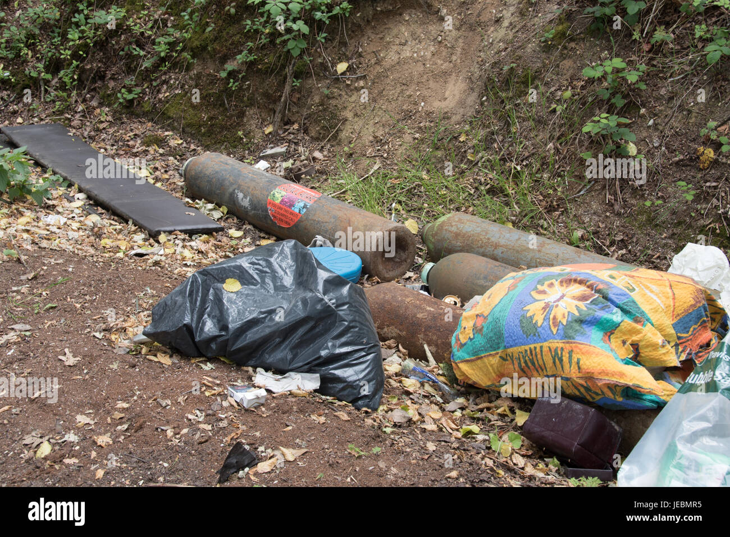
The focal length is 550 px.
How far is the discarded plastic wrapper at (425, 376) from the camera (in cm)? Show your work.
Endpoints: (401, 363), (456, 398)
True size ≈ 38.6 cm
Size in the image = √((456 - 401)² + (398 - 363)²) = 65 px
Depth = focal length · true size / size in the image = 550 · 38.6 / 65 = 326.6 cm
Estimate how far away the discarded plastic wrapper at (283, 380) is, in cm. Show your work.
Endpoints: (253, 379), (319, 385)
True size ≈ 33.4 cm
Size in the image = √((319 - 253)² + (385 - 379)²) = 66 px
Depth = focal length · true size / size in the image = 550 · 33.4 / 66 = 278.3 cm
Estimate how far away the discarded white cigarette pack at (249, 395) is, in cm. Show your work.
Endpoints: (227, 393), (266, 393)
True size ≈ 18.3 cm
Size in the image = 266 - 227 = 39 px
Depth = focal length · true size / size in the image = 550 · 18.3 / 39 = 258.1 cm
